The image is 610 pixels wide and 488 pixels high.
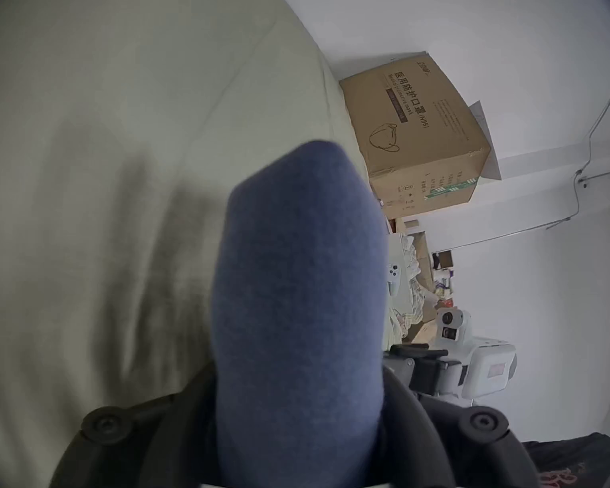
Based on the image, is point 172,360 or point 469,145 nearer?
point 172,360

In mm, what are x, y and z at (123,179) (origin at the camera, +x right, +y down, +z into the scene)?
(-80, -29, 76)

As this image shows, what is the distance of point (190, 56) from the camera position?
0.113 metres

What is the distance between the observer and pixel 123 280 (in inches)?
2.84

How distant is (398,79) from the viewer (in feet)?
2.622

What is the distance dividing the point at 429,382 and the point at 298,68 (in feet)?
1.687

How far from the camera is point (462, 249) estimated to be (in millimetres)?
2646

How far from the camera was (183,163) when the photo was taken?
0.357 ft

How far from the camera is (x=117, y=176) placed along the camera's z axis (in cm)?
7.4

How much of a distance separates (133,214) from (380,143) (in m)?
0.885

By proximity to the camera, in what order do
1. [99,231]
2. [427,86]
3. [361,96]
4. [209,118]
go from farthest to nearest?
[361,96], [427,86], [209,118], [99,231]

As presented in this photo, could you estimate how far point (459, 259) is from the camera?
8.696 ft

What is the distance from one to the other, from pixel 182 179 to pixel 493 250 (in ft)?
11.583

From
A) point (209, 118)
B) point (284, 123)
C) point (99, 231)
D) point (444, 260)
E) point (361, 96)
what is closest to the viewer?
point (99, 231)

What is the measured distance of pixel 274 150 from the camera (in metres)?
0.202

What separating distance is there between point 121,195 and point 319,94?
48.8 cm

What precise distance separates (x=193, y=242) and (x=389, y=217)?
3.929 feet

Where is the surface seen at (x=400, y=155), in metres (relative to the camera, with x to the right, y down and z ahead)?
(0.354, -0.322, 0.751)

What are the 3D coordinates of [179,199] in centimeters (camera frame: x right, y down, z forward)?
(-6.5, -2.3, 10.4)

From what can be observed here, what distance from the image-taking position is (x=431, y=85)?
721mm

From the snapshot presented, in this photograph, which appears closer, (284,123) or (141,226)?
(141,226)

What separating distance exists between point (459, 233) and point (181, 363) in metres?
3.335

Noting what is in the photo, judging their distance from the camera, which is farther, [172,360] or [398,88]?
[398,88]
